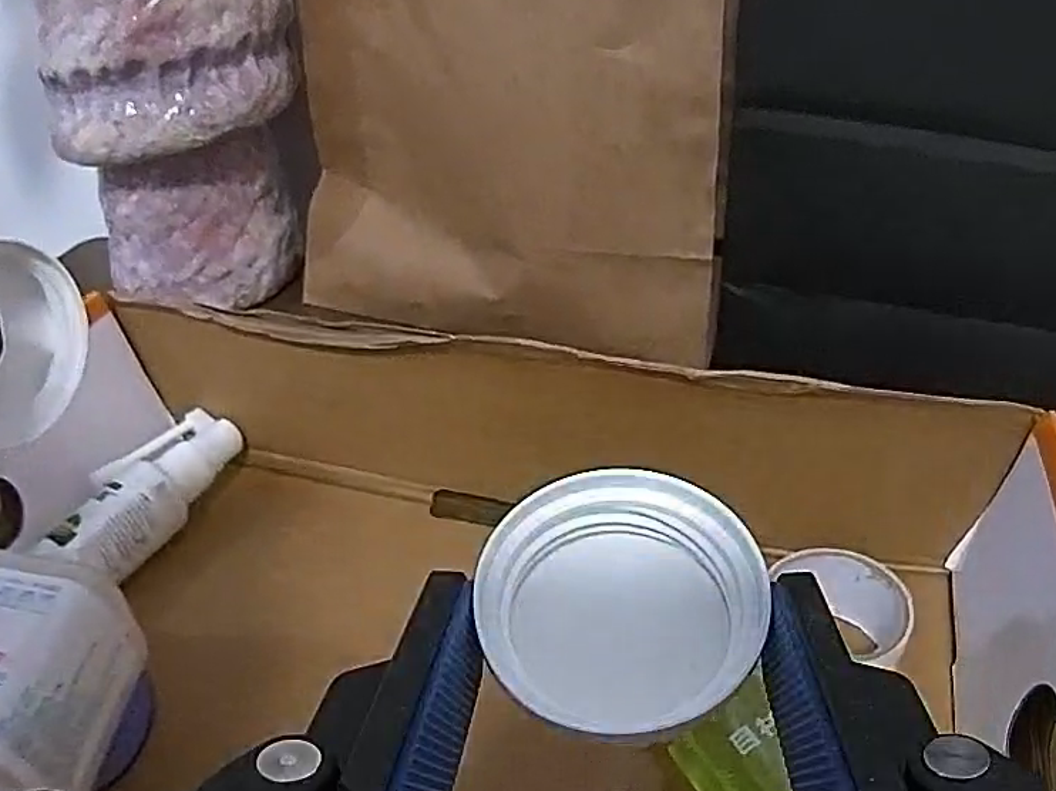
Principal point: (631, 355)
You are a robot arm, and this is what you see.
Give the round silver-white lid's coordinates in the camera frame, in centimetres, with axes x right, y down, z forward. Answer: [0.0, 3.1, 11.1]
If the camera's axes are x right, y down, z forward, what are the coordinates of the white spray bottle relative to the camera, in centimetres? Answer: [-15.7, 4.1, 25.6]
